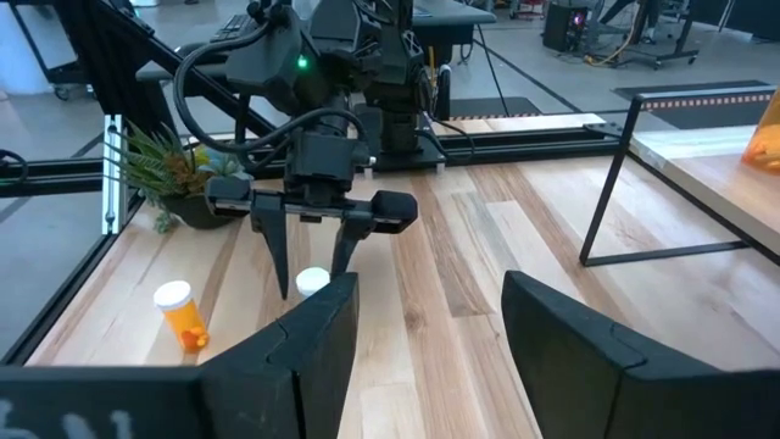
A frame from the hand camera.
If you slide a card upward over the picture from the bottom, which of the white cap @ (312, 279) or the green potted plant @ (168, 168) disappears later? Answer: The green potted plant
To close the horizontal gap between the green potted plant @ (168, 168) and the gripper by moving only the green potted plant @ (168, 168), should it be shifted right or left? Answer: Right
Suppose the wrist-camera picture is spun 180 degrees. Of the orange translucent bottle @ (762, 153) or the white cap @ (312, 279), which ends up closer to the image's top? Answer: The white cap
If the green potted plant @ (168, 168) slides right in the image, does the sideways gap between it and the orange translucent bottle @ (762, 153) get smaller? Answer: Yes
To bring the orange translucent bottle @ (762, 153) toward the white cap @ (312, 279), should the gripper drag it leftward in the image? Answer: Yes
